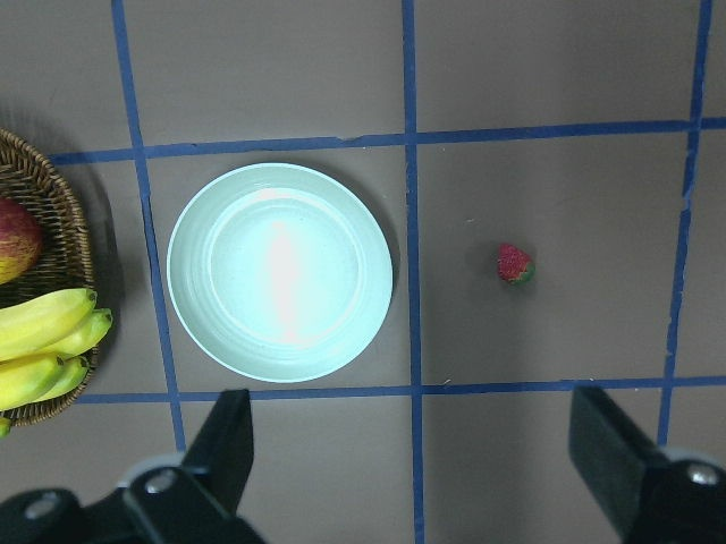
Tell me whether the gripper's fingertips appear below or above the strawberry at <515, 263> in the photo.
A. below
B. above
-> A. below
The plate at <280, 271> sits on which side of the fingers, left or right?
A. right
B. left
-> B. left
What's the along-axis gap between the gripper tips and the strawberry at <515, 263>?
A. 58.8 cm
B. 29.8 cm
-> B. 29.8 cm
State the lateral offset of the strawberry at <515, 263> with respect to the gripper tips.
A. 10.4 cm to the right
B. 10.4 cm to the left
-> A. 10.4 cm to the right
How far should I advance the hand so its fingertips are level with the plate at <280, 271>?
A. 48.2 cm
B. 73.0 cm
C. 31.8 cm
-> C. 31.8 cm
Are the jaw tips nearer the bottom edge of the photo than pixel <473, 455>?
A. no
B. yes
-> A. no
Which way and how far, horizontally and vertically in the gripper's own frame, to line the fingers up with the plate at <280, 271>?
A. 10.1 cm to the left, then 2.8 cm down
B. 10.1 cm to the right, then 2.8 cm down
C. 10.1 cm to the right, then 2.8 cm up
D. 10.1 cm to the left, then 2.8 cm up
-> A. 10.1 cm to the left, then 2.8 cm down
